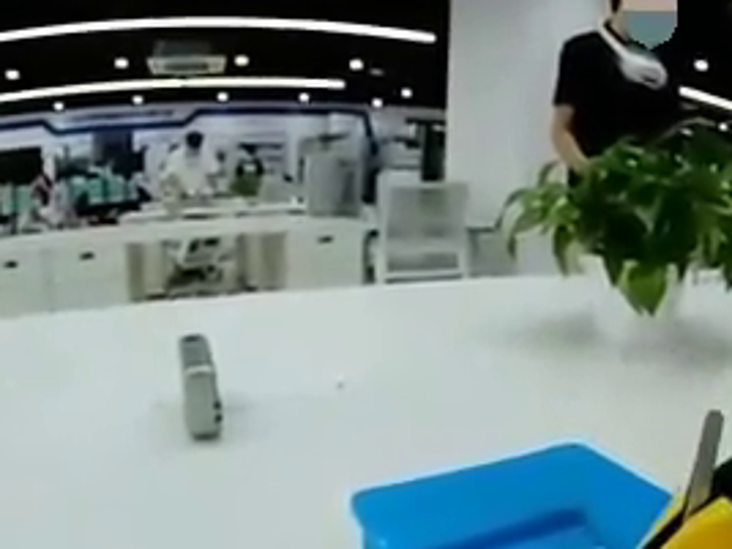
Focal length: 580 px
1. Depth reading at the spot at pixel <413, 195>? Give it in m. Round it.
3.1 meters
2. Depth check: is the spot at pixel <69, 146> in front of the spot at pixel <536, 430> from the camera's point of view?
no
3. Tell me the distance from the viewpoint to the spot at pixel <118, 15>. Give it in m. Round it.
4.3 meters
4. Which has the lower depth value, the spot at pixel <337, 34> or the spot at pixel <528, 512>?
the spot at pixel <528, 512>
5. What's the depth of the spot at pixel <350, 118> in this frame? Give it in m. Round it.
5.4 meters
